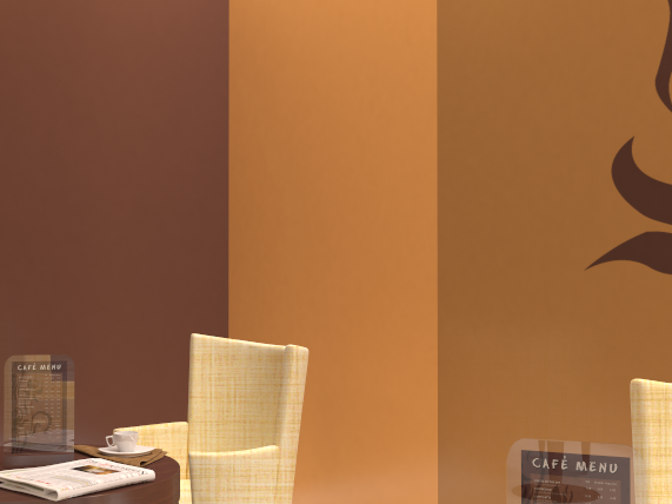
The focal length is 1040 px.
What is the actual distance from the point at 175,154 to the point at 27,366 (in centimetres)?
214

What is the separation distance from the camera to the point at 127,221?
491 centimetres

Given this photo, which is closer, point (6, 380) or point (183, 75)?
point (6, 380)

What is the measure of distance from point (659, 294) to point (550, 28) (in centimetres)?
100

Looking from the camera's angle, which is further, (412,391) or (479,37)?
(412,391)

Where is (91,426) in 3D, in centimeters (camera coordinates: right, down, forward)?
(-114, 81, 478)

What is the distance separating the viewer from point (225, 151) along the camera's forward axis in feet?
17.3

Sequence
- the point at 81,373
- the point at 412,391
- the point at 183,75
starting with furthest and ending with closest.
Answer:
the point at 183,75
the point at 81,373
the point at 412,391

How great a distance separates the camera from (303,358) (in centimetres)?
360

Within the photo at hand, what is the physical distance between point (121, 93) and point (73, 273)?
89 cm

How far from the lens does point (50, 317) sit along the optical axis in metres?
4.66

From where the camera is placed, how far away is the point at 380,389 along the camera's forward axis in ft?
14.2

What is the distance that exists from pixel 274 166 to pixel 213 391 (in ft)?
4.33

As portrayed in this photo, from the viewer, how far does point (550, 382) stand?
3.63 meters

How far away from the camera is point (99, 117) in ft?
15.8

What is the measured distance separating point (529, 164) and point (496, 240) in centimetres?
31

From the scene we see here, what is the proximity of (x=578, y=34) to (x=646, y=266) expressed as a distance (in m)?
0.82

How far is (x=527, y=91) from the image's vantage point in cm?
372

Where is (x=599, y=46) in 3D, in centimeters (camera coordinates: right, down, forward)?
(86, -67, 348)

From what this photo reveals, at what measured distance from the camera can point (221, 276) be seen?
5244mm

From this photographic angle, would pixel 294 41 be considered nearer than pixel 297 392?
No

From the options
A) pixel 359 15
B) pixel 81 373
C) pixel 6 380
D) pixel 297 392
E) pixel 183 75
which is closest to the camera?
pixel 6 380

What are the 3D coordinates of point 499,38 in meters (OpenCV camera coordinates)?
(0.59, -0.77, 3.83)
